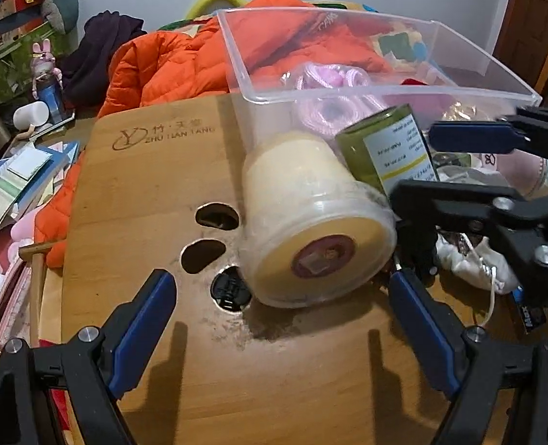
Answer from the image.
[request] point (388, 186) further than 7 inches from cam
Write 1 for yes and 0 for no.
[reply] 0
[request] Check: point (414, 346) nearer than 7 inches to camera? Write 1 for yes and 0 for no.
[reply] 1
[request] Report the depth value at point (202, 180). A rough figure will do.
[reply] About 7 inches.
